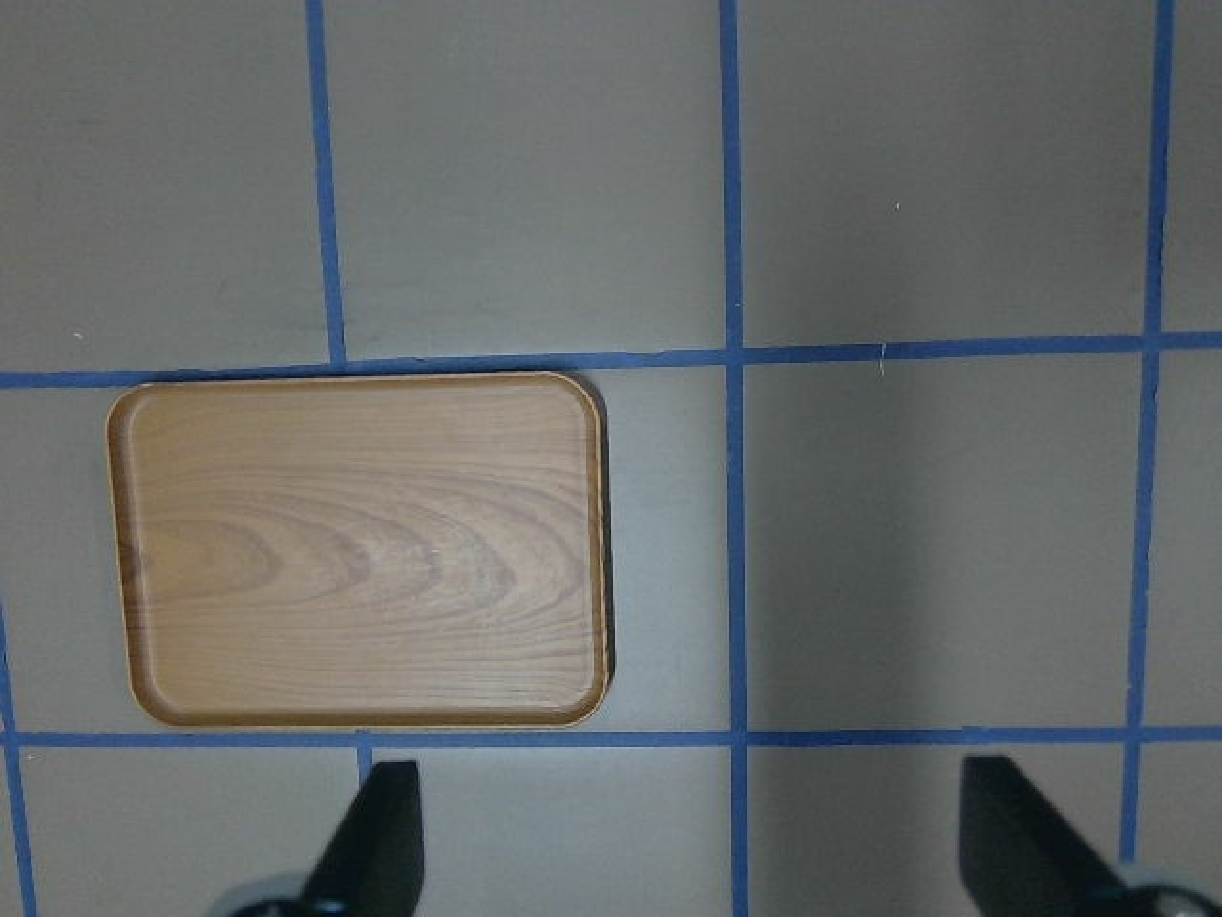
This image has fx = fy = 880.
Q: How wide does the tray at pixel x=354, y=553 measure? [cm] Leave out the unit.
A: 22.2
